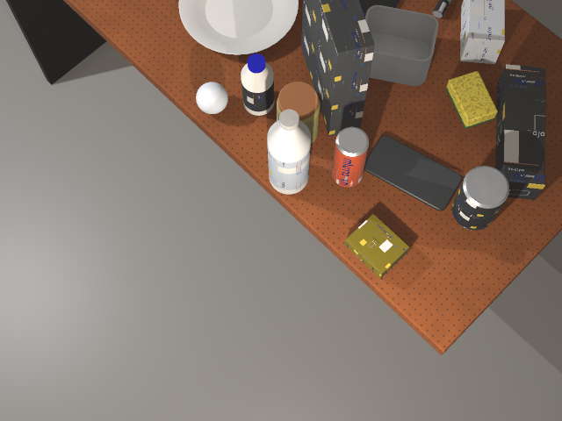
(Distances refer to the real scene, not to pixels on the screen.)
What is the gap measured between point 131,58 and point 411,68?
20.17 inches

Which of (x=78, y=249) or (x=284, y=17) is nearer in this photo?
(x=284, y=17)

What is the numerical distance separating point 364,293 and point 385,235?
2.490ft

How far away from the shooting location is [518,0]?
249.2 cm

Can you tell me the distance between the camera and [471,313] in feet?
4.649

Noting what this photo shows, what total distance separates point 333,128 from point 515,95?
0.317 m

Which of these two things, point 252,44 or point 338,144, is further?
point 252,44

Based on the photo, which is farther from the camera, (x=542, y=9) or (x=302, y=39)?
(x=542, y=9)

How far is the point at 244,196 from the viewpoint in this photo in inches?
89.58

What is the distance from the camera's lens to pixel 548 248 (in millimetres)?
2217

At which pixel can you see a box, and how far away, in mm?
(482,31), 1522 mm

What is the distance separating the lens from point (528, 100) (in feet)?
4.874

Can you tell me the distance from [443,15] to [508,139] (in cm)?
30.8

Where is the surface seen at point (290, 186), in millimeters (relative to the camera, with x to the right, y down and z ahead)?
(16, -41, 1463)

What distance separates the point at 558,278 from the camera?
218.8 cm

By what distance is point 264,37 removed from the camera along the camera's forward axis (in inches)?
62.92

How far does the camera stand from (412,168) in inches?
59.17

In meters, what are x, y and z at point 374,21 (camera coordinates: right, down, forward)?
(0.170, -0.345, 1.576)
